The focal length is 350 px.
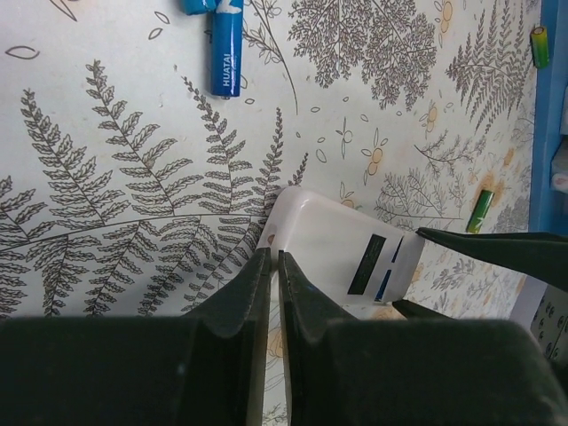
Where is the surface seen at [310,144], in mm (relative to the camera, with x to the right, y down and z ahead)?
(16, -34, 165)

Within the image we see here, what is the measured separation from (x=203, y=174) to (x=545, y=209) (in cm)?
52.9

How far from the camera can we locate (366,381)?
3.4 centimetres

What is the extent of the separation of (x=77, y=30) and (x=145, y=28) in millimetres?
19

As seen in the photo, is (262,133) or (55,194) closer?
(55,194)

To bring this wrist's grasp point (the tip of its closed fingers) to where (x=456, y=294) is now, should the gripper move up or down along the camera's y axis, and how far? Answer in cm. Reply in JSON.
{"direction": "down", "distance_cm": 6.8}

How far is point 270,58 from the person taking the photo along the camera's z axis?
0.137 m

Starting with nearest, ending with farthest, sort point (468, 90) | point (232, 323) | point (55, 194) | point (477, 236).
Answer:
1. point (232, 323)
2. point (55, 194)
3. point (477, 236)
4. point (468, 90)

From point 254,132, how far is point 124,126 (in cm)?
5.1

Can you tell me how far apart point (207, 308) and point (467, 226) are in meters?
0.325

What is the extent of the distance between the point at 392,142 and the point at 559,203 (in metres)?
0.475

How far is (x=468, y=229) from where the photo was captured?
1.102 feet

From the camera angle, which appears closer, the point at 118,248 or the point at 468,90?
the point at 118,248

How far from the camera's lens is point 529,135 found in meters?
0.373

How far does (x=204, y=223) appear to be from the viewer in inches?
5.56

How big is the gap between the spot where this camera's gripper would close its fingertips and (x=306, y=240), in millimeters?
19

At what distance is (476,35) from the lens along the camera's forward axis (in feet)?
0.766

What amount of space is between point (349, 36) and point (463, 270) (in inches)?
11.96

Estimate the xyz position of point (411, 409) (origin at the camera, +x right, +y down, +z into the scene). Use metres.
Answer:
(0.011, 0.016, 0.029)

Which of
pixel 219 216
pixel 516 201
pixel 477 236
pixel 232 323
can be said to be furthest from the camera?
pixel 516 201

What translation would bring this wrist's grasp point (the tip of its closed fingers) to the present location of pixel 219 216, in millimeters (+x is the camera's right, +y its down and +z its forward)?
(-22, -18, -4)

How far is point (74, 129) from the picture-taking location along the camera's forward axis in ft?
0.333

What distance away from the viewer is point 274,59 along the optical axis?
0.138 metres

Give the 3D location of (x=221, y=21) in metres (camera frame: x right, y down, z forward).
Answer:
(-0.018, -0.063, 0.112)

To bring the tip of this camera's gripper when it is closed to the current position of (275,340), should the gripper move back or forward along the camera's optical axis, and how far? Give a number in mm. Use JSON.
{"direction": "forward", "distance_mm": 47}

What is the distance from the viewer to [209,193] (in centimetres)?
13.8

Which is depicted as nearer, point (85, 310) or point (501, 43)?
point (85, 310)
